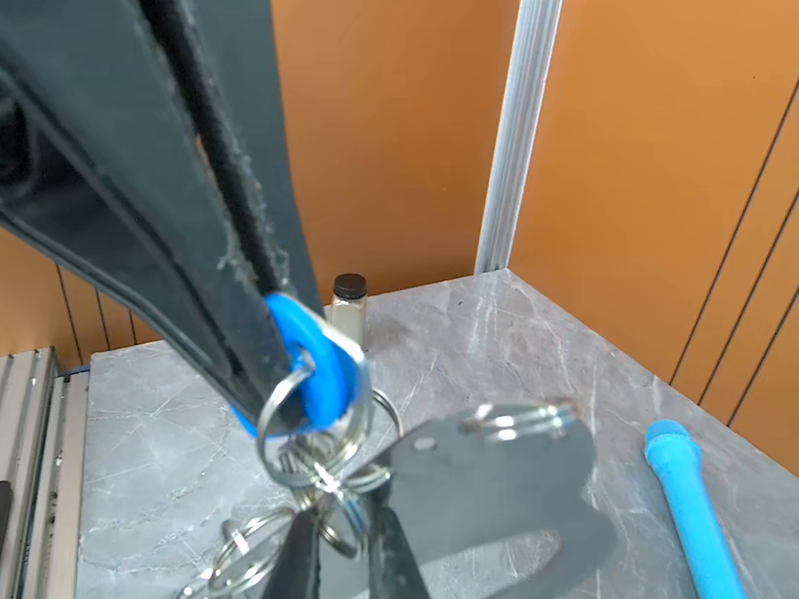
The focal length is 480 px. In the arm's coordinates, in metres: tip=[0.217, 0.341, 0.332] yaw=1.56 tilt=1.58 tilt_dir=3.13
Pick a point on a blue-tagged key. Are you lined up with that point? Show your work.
Blue-tagged key: pixel (318, 363)
Where the gripper would land if lowered vertically: (337, 530)
Gap right in the picture ≈ -0.005 m
Gap up in the picture ≈ -0.004 m
Picture right, in the arm's axes = (cos(yaw), sin(yaw)) = (cos(1.56), sin(1.56)) = (0.011, 1.000)
Picture up, in the arm's axes = (-sin(yaw), cos(yaw)) = (-1.000, 0.011)
Move = gap right * picture right + gap up * picture up = -0.005 * (0.011, 1.000) + (-0.004) * (-1.000, 0.011) = (0.004, -0.005) m
Target = tip + move = (0.217, 0.341) + (0.004, -0.005) = (0.221, 0.336) m
Distance to move = sqrt(0.004^2 + (-0.005)^2) = 0.006 m
Lined up (within 0.02 m)? 0.006 < 0.02, so yes
